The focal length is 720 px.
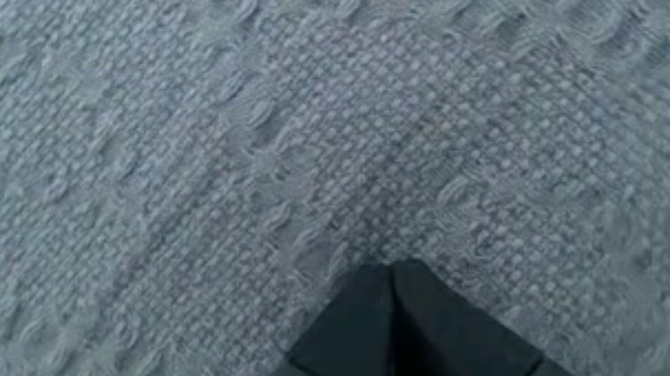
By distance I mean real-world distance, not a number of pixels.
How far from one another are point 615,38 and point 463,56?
0.87 inches

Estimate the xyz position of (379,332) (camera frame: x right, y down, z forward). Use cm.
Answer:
(0.5, 1.6, 8.1)

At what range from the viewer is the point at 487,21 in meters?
0.11

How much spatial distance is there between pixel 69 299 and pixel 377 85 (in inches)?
2.36

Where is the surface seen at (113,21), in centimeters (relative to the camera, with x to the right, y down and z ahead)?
(-3.4, -2.6, 11.0)

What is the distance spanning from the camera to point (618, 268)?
4.25 inches

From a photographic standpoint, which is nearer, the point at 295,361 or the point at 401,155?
the point at 295,361

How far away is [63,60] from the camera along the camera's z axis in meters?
0.11

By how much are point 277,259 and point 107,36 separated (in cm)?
4.4

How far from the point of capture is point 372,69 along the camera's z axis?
10.8cm

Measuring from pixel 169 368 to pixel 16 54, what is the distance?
55 millimetres

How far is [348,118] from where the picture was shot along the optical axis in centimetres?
10.9

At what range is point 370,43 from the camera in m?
0.11

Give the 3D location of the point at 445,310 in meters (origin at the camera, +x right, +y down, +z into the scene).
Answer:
(0.013, 0.015, 0.087)

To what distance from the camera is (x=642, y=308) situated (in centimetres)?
10.8

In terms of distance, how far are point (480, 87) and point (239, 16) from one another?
0.04 metres

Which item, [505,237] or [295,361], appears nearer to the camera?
[295,361]

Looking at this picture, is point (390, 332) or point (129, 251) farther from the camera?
point (129, 251)

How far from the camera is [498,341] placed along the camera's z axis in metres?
0.08

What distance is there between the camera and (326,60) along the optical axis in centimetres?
10.9
